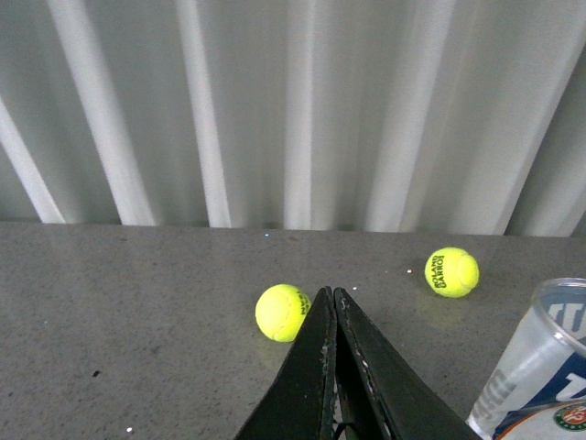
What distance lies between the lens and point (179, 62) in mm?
501

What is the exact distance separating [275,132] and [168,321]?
0.311 meters

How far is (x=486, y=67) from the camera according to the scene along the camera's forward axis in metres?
0.500

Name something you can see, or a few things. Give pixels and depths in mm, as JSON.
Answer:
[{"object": "can", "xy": [540, 376], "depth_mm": 222}]

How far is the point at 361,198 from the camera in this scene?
63.0 centimetres

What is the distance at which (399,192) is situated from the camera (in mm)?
591

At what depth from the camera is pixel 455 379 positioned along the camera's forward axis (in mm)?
411

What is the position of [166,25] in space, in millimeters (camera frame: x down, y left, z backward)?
(-262, 166, -475)

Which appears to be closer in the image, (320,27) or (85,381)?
(85,381)

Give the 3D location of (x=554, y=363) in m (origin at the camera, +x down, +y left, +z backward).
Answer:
(0.081, -0.154, -0.213)

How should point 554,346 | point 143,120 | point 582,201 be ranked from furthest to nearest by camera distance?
point 582,201 → point 143,120 → point 554,346

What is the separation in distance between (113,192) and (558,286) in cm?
61.3

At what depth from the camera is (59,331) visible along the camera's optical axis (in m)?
0.445

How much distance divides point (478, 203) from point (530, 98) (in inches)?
7.12

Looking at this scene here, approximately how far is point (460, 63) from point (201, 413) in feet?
1.751

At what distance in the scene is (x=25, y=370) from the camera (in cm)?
40.0

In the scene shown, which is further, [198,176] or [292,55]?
[198,176]

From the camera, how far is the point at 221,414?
1.201 feet
